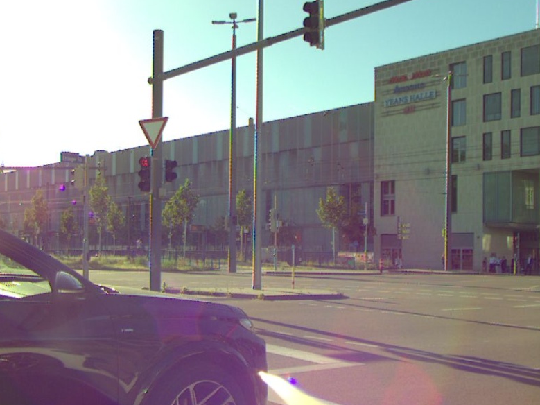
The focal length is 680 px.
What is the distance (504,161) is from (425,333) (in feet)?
200

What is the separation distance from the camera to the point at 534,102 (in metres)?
67.6

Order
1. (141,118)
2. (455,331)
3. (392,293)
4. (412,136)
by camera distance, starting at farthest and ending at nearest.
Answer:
1. (412,136)
2. (392,293)
3. (141,118)
4. (455,331)

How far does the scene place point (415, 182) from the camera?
7482 cm

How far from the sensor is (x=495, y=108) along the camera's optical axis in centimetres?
6974

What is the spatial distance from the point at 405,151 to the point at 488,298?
57373mm

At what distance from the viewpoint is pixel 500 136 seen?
69.6 metres

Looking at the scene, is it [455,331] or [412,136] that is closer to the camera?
[455,331]

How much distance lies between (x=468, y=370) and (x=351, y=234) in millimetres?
67186

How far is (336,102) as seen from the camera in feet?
269

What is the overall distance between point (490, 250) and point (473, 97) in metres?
14.2

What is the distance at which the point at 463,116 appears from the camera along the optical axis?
72.0m

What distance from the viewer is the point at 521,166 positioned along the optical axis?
2789 inches

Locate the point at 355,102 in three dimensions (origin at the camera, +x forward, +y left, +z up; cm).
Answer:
(8039, -898, 1064)

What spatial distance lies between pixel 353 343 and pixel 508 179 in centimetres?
6310

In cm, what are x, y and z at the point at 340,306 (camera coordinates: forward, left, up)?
(1485, -140, -211)

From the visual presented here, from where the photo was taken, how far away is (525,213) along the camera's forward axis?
233ft

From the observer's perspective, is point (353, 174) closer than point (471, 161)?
No

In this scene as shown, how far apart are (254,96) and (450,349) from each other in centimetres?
1190

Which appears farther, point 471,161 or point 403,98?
point 403,98

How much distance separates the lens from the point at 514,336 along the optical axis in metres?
11.3

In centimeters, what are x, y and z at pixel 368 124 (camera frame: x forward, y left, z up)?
(7918, -1022, 812)

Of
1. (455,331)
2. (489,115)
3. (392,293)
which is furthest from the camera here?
(489,115)
